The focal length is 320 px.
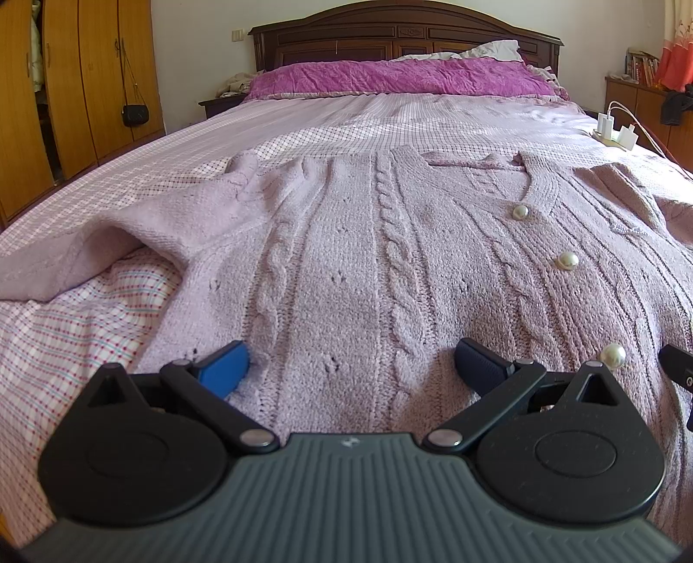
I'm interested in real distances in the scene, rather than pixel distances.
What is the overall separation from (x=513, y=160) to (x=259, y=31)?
7.147 ft

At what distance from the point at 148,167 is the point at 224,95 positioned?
5.646 feet

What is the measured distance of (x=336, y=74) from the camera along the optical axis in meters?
1.345

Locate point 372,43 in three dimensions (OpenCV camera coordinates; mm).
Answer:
(139, -1406, 1686)

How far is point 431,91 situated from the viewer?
4.328 feet

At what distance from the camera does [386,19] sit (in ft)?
5.256

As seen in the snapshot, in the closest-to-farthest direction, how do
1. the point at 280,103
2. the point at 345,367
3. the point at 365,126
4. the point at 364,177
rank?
the point at 345,367 → the point at 364,177 → the point at 365,126 → the point at 280,103

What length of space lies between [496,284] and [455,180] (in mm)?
165

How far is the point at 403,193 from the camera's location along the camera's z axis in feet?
0.878

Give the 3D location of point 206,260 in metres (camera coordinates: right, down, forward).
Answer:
(-0.089, -0.004, 0.185)

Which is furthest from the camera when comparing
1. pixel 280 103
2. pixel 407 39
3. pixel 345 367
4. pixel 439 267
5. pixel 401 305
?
pixel 407 39

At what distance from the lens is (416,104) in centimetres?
90.9

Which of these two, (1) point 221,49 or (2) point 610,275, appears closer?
(2) point 610,275

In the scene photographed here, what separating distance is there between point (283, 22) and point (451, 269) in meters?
2.276

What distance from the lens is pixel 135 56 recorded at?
5.333 feet

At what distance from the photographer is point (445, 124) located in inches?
20.82

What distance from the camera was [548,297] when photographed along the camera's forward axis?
0.149 meters

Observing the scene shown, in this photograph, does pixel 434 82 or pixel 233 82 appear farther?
pixel 233 82

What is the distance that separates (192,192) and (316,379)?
0.172 metres

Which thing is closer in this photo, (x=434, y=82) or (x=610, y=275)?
(x=610, y=275)

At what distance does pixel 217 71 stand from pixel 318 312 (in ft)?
8.228

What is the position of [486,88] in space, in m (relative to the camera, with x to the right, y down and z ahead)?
(0.675, -0.889, 1.330)

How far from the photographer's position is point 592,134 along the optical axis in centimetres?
75.0
